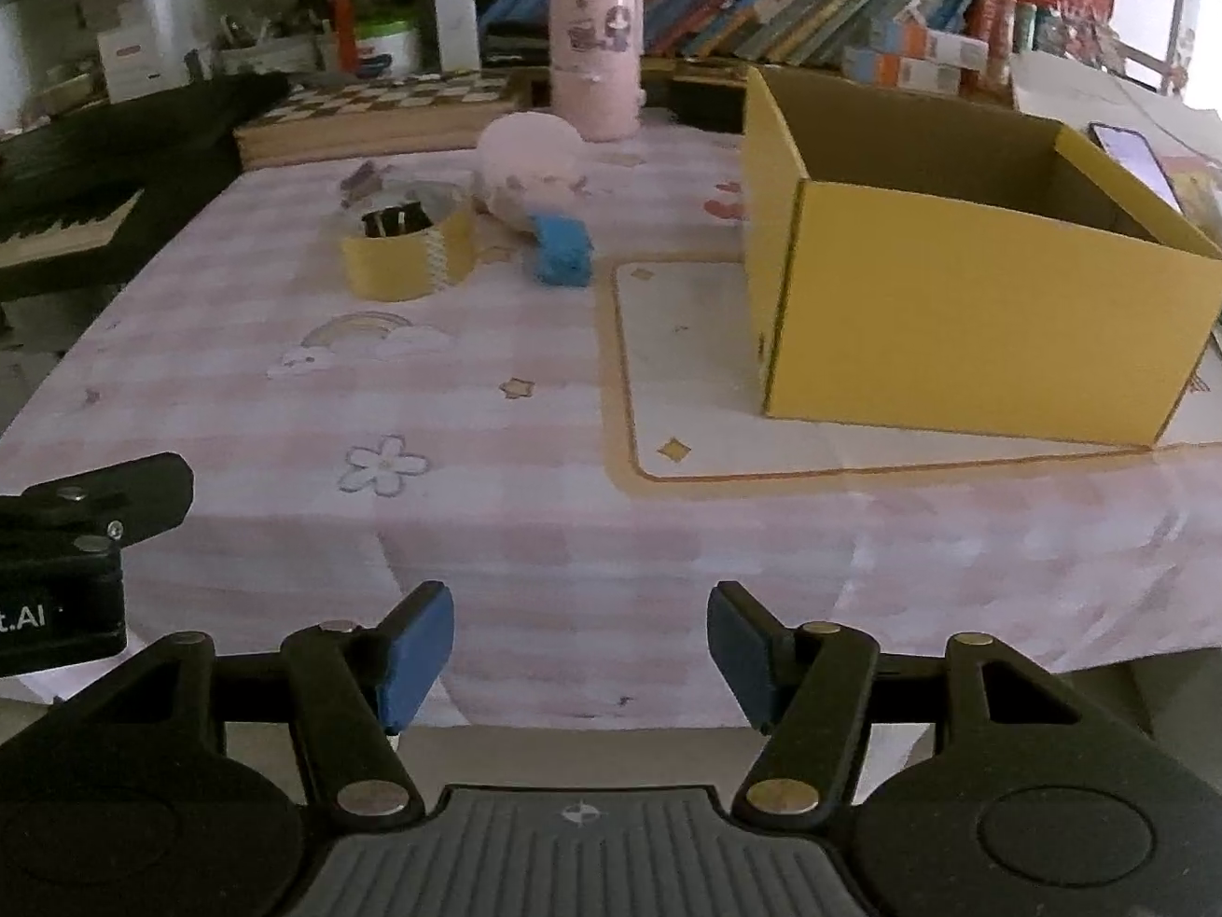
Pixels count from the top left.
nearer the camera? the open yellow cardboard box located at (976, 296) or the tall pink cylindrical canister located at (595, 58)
The open yellow cardboard box.

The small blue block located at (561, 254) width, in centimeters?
About 3.4cm.

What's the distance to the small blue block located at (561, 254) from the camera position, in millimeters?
About 391mm.

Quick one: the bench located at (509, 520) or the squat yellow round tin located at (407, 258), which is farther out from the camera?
The squat yellow round tin.

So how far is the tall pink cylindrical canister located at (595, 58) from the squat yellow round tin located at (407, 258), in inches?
About 12.2in.

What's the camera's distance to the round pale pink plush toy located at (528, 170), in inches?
About 16.3in.

